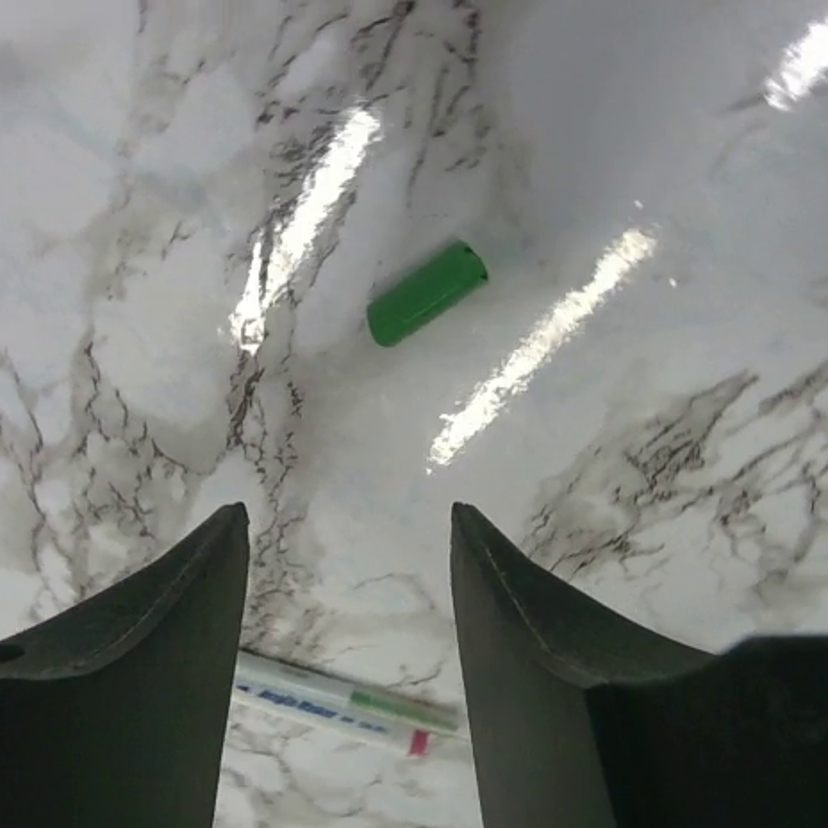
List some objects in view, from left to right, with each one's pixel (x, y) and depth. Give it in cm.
white marker pen: [295, 705]; 28.9 cm
white marker pen: [384, 705]; 28.6 cm
green cylinder: [439, 282]; 16.7 cm

